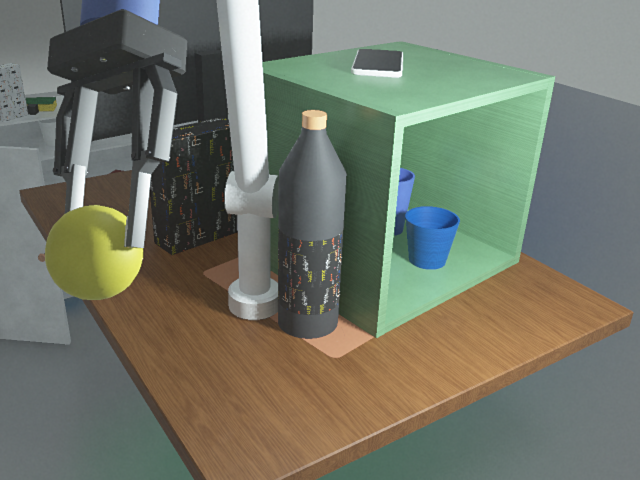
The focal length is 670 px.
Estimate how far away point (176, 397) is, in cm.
81.8
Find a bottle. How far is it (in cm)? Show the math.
Location: (310, 232)
Edges: (309, 338), (313, 110)
Size in pixels = √((313 − 309)² + (338 − 110)²) = 228 px
Real size ≈ 31.6 cm
Distance from the camera = focal length × real size ÷ size in pixels = 670 × 31.6 ÷ 228 = 92.9 cm
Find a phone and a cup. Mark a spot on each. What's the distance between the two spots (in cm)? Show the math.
Phone: at (378, 63), depth ≈ 100.8 cm
Cup: at (430, 241), depth ≈ 105.6 cm
Difference in the image plane ≈ 28.3 cm
Depth difference = 105.6 − 100.8 = 4.8 cm
Distance = √(difference in the image plane² + depth difference²) = √(28.3² + 4.8²) = 28.7 cm
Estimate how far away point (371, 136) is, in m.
0.834
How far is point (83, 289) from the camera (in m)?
0.444
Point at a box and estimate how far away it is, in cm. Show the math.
Location: (193, 188)
Edges: (186, 125), (197, 245)
Size in pixels = √((197 − 186)² + (245 − 125)²) = 121 px
Real size ≈ 20.7 cm
Distance from the camera = focal length × real size ÷ size in pixels = 670 × 20.7 ÷ 121 = 114.6 cm
